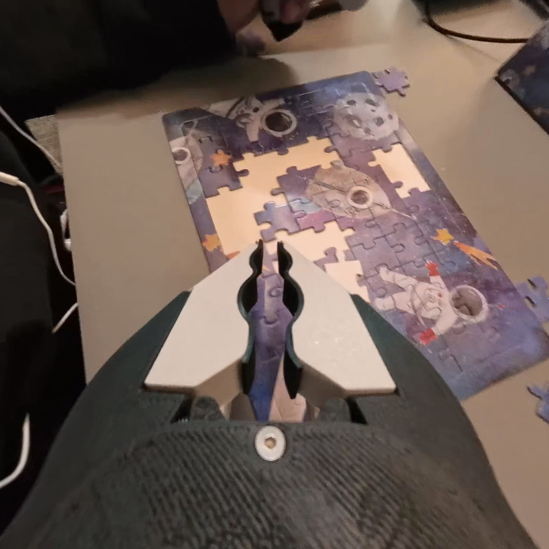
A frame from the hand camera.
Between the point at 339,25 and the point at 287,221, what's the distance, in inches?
10.3 inches.
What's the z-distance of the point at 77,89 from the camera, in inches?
8.5 inches.
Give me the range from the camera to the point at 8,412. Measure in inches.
5.2 inches.
